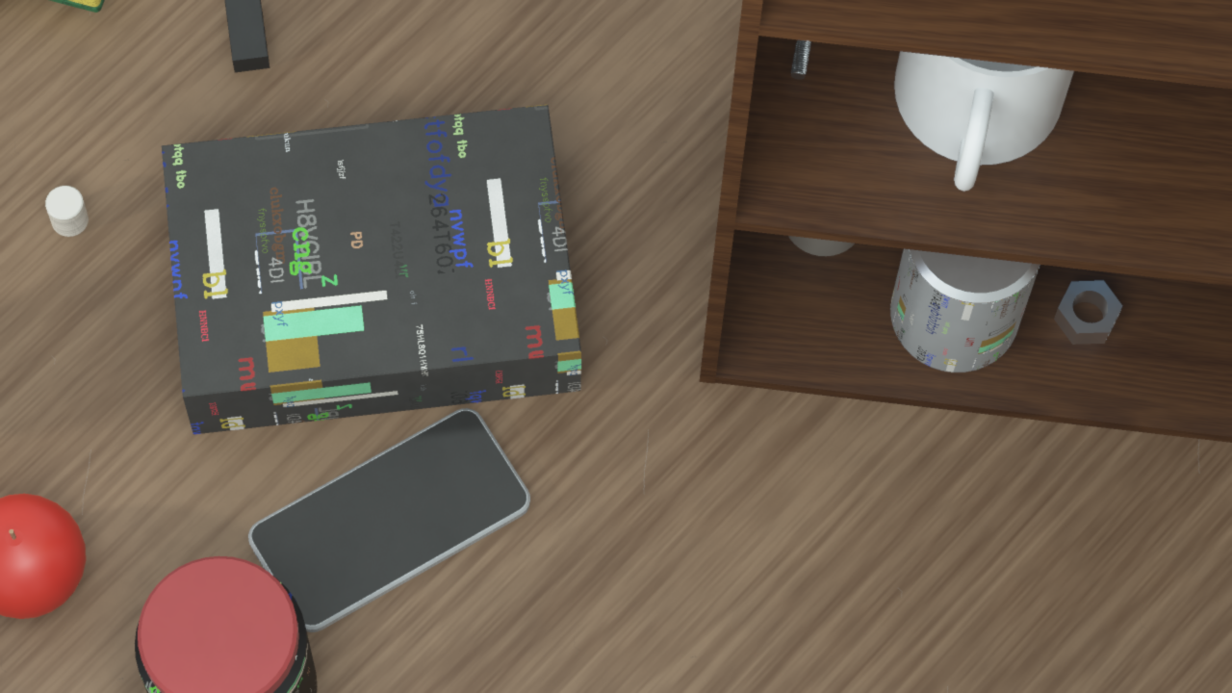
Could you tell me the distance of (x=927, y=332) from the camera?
1853mm

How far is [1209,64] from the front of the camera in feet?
4.895

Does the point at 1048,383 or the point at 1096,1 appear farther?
the point at 1048,383

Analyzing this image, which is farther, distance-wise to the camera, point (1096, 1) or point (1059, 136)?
point (1059, 136)

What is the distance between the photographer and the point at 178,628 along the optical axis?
5.649ft

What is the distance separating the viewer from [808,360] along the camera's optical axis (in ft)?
6.223

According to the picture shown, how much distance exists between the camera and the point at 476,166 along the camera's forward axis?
188.3 cm

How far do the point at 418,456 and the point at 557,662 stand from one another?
0.466 ft

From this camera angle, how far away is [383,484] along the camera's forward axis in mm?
1864

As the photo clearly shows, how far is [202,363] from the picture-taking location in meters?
1.834

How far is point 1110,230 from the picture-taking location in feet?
5.563

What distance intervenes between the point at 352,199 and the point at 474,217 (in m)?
0.069

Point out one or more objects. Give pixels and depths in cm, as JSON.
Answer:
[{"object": "block", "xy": [246, 35], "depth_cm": 196.0}, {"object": "box", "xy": [370, 269], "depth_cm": 185.7}]

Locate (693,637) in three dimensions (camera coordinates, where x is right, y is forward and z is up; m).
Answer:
(0.043, 1.843, -0.161)

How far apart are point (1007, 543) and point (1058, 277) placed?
0.163 meters

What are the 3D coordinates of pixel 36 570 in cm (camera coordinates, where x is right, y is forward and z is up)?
(-31.2, 179.0, -12.1)

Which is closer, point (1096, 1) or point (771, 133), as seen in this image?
point (1096, 1)

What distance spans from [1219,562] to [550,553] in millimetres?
375
